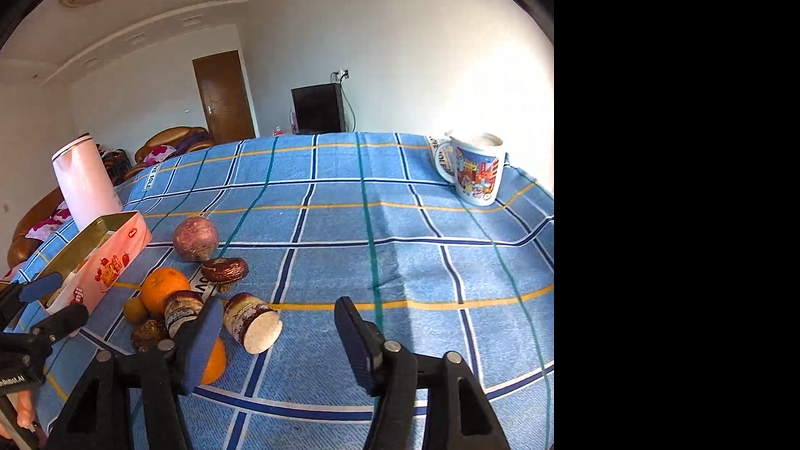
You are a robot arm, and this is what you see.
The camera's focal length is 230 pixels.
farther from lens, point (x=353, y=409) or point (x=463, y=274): Point (x=463, y=274)
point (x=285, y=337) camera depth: 14.4 cm
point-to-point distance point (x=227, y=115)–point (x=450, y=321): 455.0 cm
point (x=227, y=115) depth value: 394.5 cm
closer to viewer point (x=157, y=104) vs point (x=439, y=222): Point (x=439, y=222)
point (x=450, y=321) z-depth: 11.9 cm
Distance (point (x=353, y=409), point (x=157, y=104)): 455.5 cm
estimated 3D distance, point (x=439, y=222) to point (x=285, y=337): 21.7 cm
